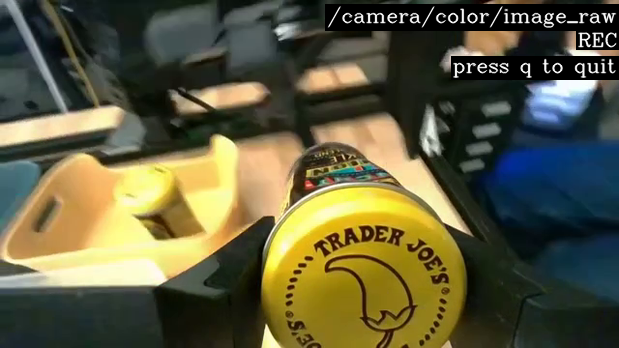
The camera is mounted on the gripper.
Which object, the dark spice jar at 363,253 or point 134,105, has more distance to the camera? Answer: point 134,105
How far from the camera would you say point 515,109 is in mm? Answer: approx. 538 mm
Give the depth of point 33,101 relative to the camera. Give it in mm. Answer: approx. 2268 mm
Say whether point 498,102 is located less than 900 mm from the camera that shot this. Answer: yep
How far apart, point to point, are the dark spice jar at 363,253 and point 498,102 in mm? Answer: approx. 569 mm
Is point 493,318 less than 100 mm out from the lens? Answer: yep
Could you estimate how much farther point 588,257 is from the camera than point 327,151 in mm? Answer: approx. 258 mm
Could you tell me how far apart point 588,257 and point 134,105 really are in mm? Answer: approx. 604 mm
